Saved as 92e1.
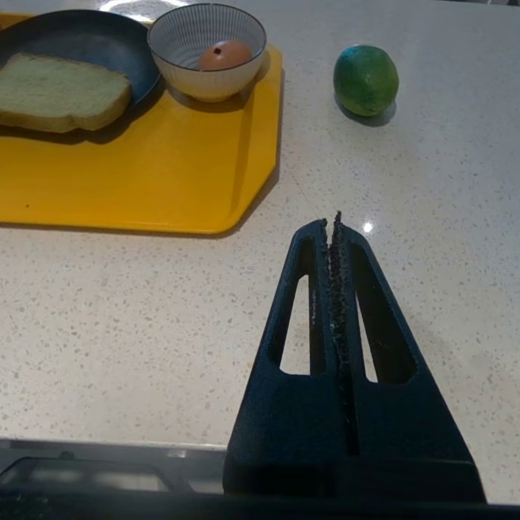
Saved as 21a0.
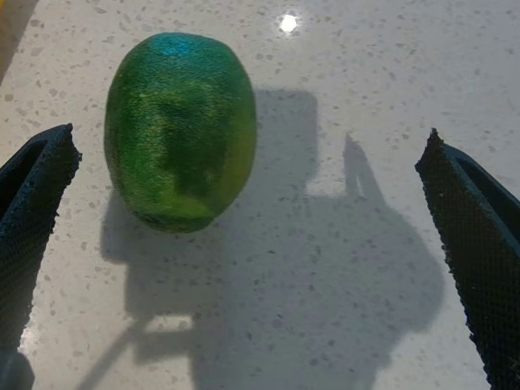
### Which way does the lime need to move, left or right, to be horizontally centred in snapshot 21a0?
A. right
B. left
A

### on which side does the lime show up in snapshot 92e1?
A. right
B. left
A

